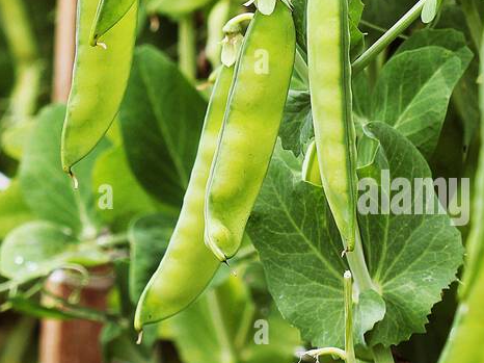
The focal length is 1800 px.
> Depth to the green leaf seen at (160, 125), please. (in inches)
Roughly 21.0 in.
